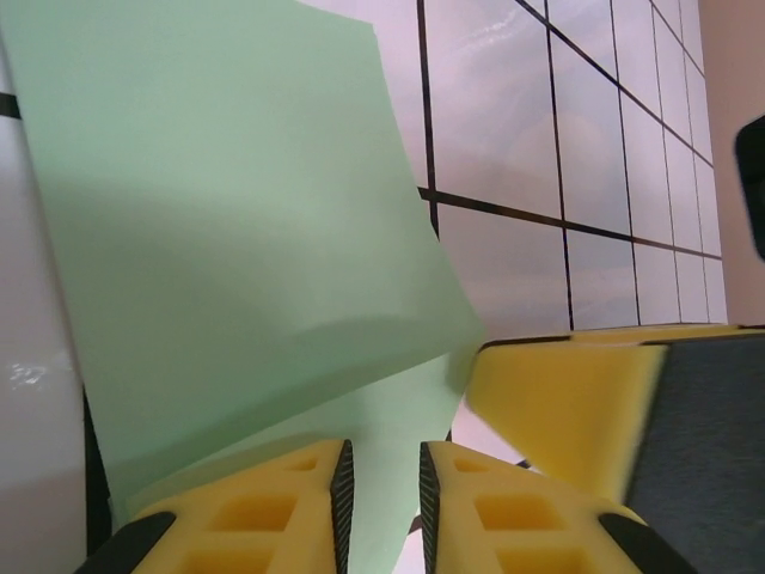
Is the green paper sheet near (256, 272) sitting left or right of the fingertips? Left
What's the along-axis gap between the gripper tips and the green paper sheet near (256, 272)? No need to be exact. 3 cm
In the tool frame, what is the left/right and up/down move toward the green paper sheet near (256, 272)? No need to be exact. 3 cm left, 3 cm up
